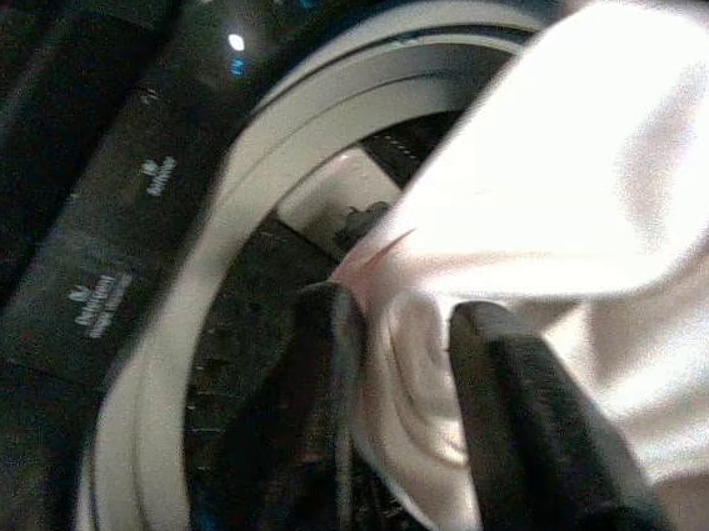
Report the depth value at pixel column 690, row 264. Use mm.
95 millimetres
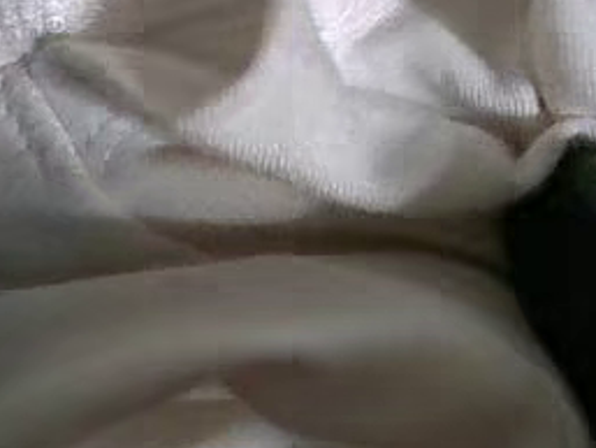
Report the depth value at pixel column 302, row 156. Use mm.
92 millimetres
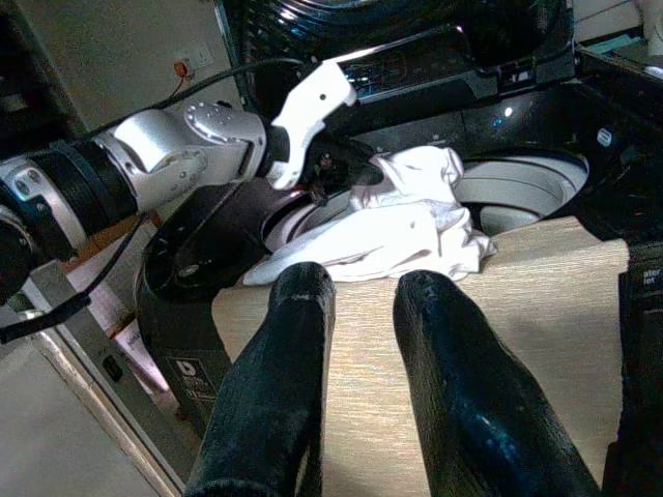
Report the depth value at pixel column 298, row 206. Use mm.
691 millimetres
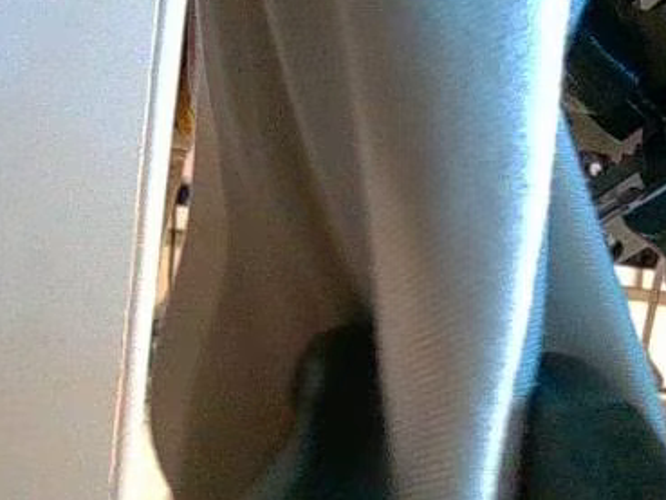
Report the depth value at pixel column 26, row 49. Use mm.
331 millimetres
